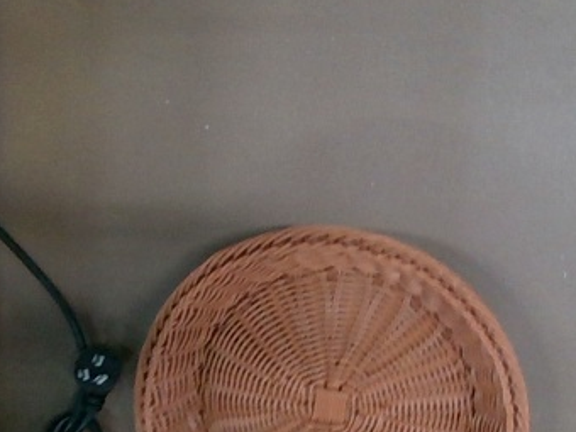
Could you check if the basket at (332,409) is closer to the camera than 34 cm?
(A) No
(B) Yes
A
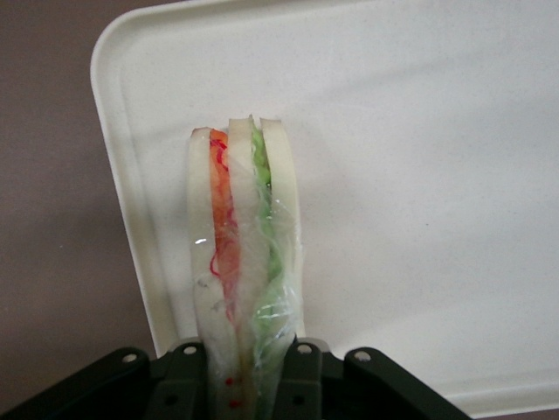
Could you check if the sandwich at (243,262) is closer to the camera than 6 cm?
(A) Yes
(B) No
B
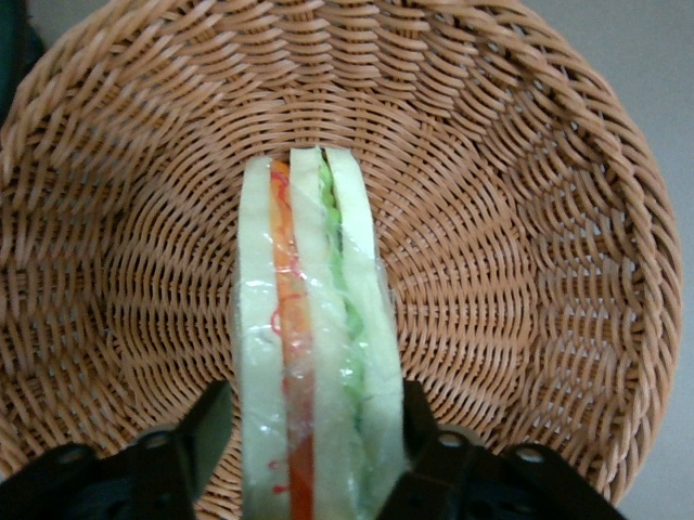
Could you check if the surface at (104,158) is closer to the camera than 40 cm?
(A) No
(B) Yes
B
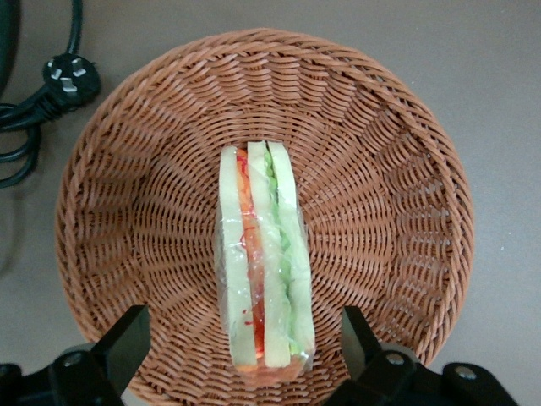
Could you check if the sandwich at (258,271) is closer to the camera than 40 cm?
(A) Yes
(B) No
A
